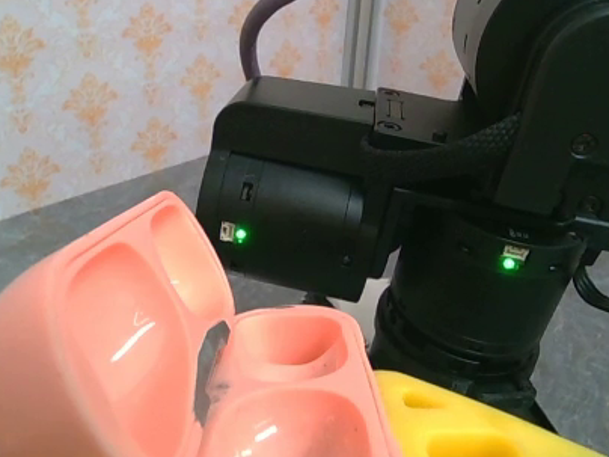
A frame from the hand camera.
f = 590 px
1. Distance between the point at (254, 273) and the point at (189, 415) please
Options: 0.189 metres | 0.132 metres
0.132 metres
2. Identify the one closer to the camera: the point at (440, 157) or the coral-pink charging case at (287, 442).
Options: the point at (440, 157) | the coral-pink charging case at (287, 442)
the coral-pink charging case at (287, 442)
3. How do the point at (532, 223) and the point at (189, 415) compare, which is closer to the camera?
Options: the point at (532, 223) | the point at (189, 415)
the point at (189, 415)
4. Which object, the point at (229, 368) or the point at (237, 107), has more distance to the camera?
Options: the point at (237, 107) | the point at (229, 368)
the point at (237, 107)
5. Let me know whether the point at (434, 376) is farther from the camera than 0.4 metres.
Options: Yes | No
No
